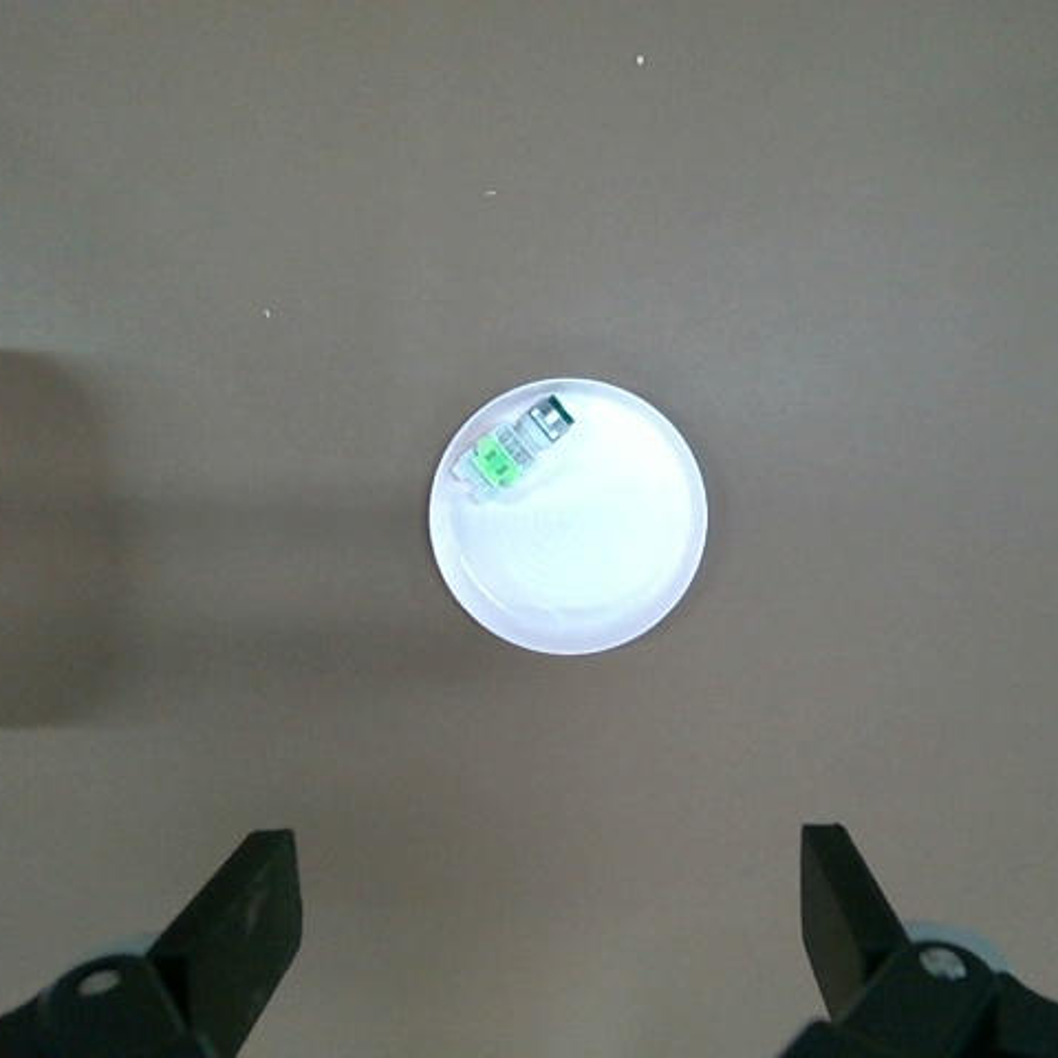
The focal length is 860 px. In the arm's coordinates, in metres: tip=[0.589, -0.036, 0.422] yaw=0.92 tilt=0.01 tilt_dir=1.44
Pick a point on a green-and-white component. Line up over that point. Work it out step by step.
Green-and-white component: at (505, 452)
Where the gripper would land: (578, 552)
Gap right in the image ≈ -0.046 m
Gap up in the image ≈ 0.068 m
Image right, in the arm's axes = (cos(yaw), sin(yaw)) = (cos(0.92), sin(0.92)) = (0.606, 0.796)
Image up, in the arm's axes = (-sin(yaw), cos(yaw)) = (-0.796, 0.606)
Move = gap right × image right + gap up × image up = -0.046 × (0.606, 0.796) + 0.068 × (-0.796, 0.606) = (-0.082, 0.005) m
Goal = tip + move = (0.589, -0.036) + (-0.082, 0.005) = (0.507, -0.031) m
Length of the move = √((-0.082)² + 0.005²) = 0.082 m
Lined up before the move (within 0.02 m)? 0.082 ≥ 0.02, so no
